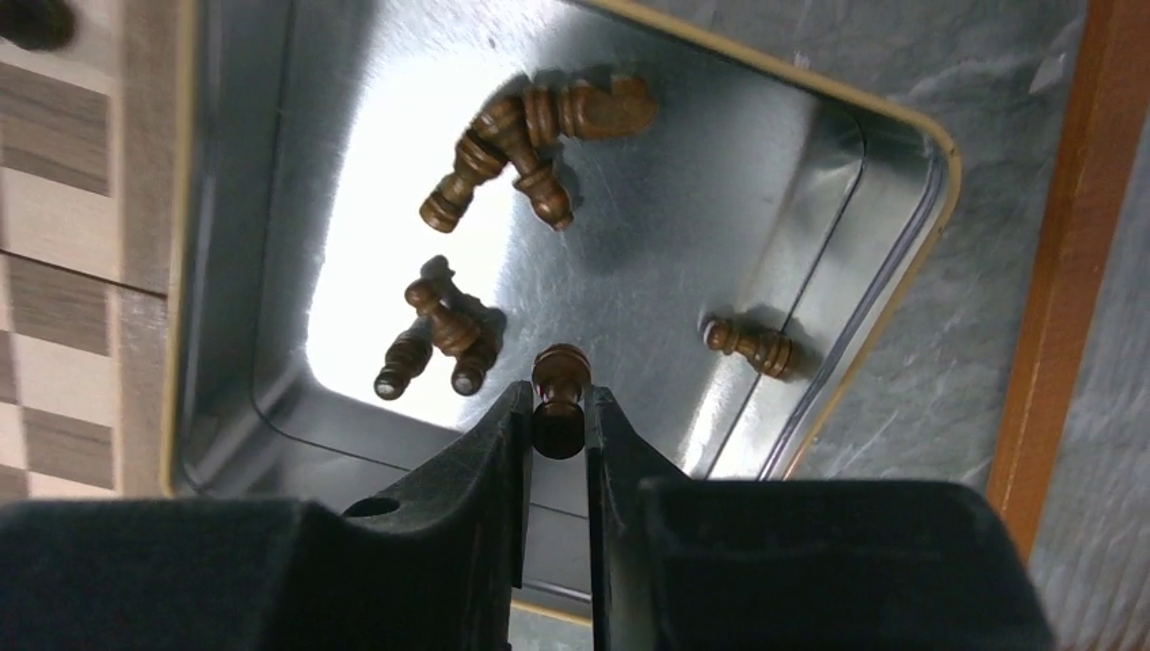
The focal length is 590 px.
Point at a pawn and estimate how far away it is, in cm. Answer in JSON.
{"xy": [453, 326], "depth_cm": 20.0}
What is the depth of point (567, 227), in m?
0.19
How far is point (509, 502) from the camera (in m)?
0.09
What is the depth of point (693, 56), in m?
0.18
